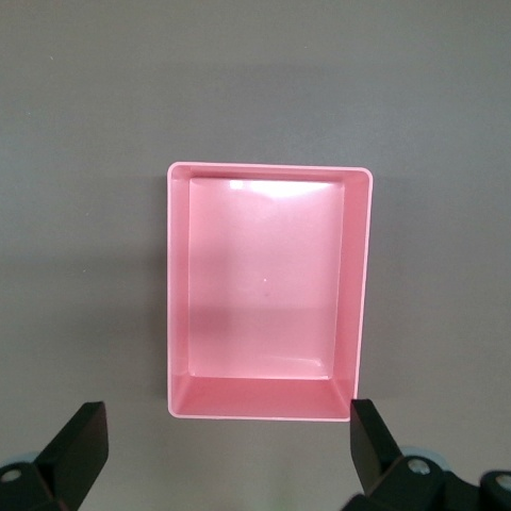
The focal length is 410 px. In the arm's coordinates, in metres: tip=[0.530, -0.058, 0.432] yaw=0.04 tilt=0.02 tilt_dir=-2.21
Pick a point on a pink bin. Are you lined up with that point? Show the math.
Pink bin: pixel (268, 238)
Spot straight below the gripper: (249, 258)
Offset right in the image ≈ 0.027 m
Offset up in the image ≈ 0.027 m
Image right, in the arm's axes = (cos(yaw), sin(yaw)) = (cos(0.04), sin(0.04)) = (0.999, 0.040)
Image up, in the arm's axes = (-sin(yaw), cos(yaw)) = (-0.040, 0.999)
Move = offset right · image right + offset up · image up = 0.027 · (0.999, 0.040) + 0.027 · (-0.040, 0.999) = (0.026, 0.028) m
Target = tip + move = (0.530, -0.058) + (0.026, 0.028) = (0.556, -0.030) m
Length of the move = √(0.026² + 0.028²) = 0.038 m
Lined up (within 0.02 m)? 0.038 ≥ 0.02, so no
